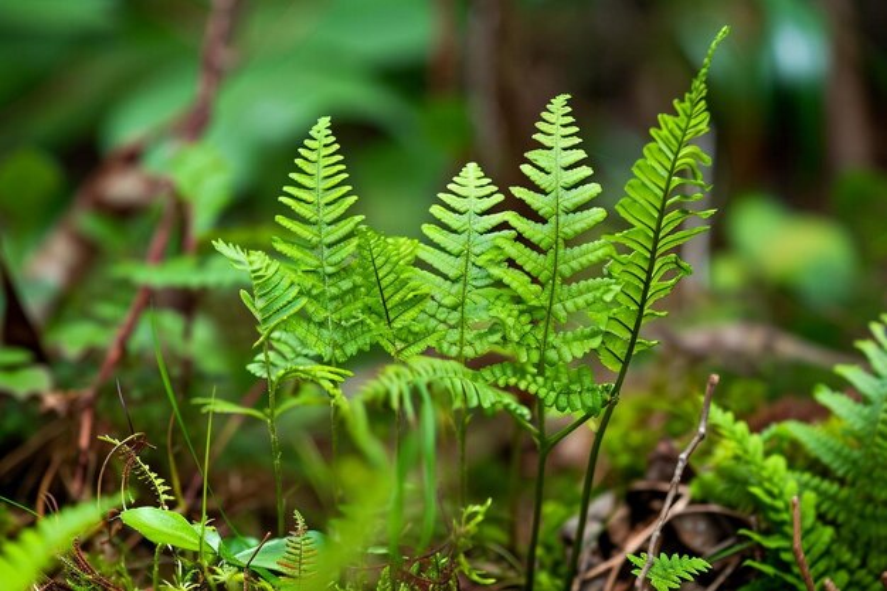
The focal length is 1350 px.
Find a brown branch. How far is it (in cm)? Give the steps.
Location: (119, 347)
Edges: (74, 492), (170, 203)
Size in pixels = √((170 − 74)² + (492 − 203)²) = 305 px
Real size ≈ 19.6 cm
Depth = focal length × real size / size in pixels = 1350 × 19.6 / 305 = 86.8 cm
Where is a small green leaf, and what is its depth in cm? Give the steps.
Location: (269, 553)
Edges: (235, 564), (322, 536)
Size in pixels = √((322 − 235)² + (564 − 536)²) = 91 px
Real size ≈ 4.1 cm
Depth = focal length × real size / size in pixels = 1350 × 4.1 / 91 = 60.8 cm
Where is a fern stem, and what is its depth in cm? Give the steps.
Location: (275, 444)
Edges: (267, 342), (281, 536)
Size in pixels = √((281 − 267)² + (536 − 342)²) = 195 px
Real size ≈ 8.7 cm
Depth = focal length × real size / size in pixels = 1350 × 8.7 / 195 = 60.2 cm
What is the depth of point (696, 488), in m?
0.734
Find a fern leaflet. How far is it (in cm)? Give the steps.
Location: (658, 220)
Edges: (615, 370), (726, 27)
Size in pixels = √((726 − 615)² + (370 − 27)²) = 361 px
Real size ≈ 15.7 cm
Depth = focal length × real size / size in pixels = 1350 × 15.7 / 361 = 58.7 cm
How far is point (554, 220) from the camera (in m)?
0.600
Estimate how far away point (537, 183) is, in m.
0.594
